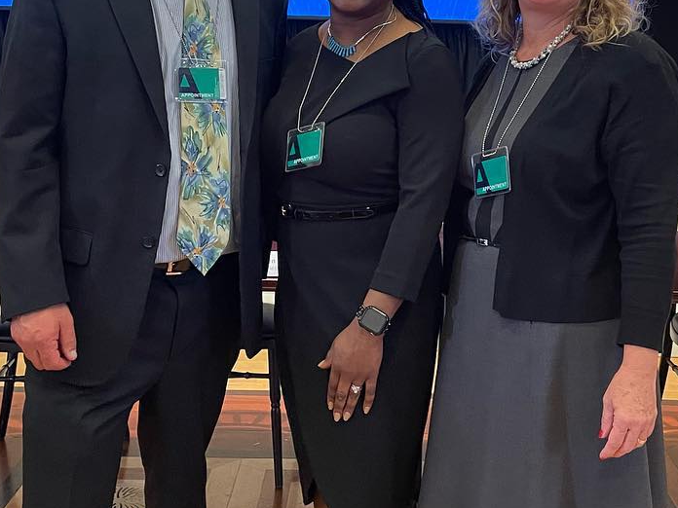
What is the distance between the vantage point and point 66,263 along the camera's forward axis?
170 centimetres

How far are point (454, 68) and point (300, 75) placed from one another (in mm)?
283

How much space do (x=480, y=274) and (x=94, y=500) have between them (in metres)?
0.80

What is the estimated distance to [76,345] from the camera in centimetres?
171

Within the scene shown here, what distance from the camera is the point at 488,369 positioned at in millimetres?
1627

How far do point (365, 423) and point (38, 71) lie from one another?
2.69 ft

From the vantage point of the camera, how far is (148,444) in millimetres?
1961

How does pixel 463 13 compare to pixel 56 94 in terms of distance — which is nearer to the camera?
pixel 56 94

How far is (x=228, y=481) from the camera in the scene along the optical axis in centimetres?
313

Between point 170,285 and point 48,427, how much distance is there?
32 cm

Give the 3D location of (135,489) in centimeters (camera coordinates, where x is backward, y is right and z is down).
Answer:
(-304, -61, 70)

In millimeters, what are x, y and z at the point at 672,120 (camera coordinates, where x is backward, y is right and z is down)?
(-1498, 527, -211)

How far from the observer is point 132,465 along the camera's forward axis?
3216mm

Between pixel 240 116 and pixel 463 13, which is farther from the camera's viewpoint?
pixel 463 13

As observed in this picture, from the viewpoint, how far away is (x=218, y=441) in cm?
344

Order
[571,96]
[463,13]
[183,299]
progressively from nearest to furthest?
[571,96] < [183,299] < [463,13]

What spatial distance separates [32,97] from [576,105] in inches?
35.1

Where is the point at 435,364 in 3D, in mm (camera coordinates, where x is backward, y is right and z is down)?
(-1919, 191, 214)

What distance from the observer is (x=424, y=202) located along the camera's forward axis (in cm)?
159

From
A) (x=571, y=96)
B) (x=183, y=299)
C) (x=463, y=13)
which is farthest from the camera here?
(x=463, y=13)

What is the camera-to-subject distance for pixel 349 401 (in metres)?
1.70

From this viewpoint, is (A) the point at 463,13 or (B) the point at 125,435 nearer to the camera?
(B) the point at 125,435

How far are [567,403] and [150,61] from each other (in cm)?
89
